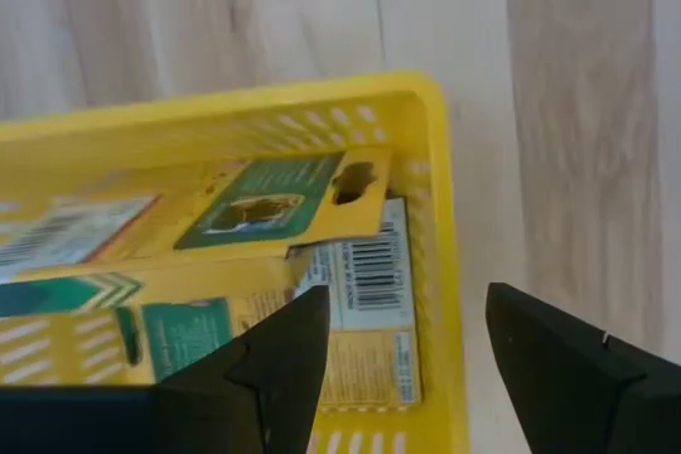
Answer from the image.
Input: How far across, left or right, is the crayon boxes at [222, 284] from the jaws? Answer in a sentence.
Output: For the fingers to line up with the crayon boxes at [222, 284], the hand should shift 44 millimetres to the left.
